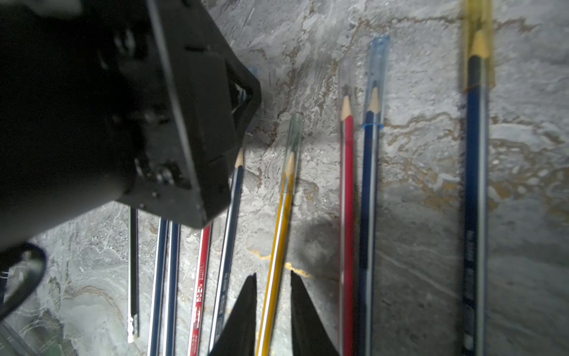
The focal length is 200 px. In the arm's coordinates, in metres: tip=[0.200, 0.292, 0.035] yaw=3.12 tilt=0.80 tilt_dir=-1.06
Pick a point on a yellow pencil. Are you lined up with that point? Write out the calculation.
Yellow pencil: at (295, 129)
Where the gripper would land if it went straight down: (297, 274)
Offset right in the image ≈ 0.001 m
Offset up in the image ≈ 0.084 m
Image right, in the arm's axes = (cos(yaw), sin(yaw)) = (cos(3.12), sin(3.12)) = (-1.000, 0.022)
Image up, in the arm's axes = (-sin(yaw), cos(yaw)) = (-0.022, -1.000)
Move = offset right × image right + offset up × image up = 0.001 × (-1.000, 0.022) + 0.084 × (-0.022, -1.000) = (-0.003, -0.084) m
New position = tip + move = (0.200, 0.292) + (-0.003, -0.084) = (0.197, 0.208) m
Distance to move = √((-0.003)² + (-0.084)²) = 0.084 m
Lined up (within 0.02 m)? 0.084 ≥ 0.02, so no
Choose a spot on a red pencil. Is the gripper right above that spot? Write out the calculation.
Red pencil: at (202, 295)
Where the gripper would land if it went straight down: (297, 274)
Offset right in the image ≈ -0.075 m
Offset up in the image ≈ -0.022 m
Image right, in the arm's axes = (cos(yaw), sin(yaw)) = (cos(3.12), sin(3.12)) = (-1.000, 0.022)
Image up, in the arm's axes = (-sin(yaw), cos(yaw)) = (-0.022, -1.000)
Move = offset right × image right + offset up × image up = -0.075 × (-1.000, 0.022) + (-0.022) × (-0.022, -1.000) = (0.075, 0.020) m
New position = tip + move = (0.200, 0.292) + (0.075, 0.020) = (0.275, 0.312) m
Distance to move = √(0.075² + 0.020²) = 0.078 m
Lined up (within 0.02 m)? 0.078 ≥ 0.02, so no
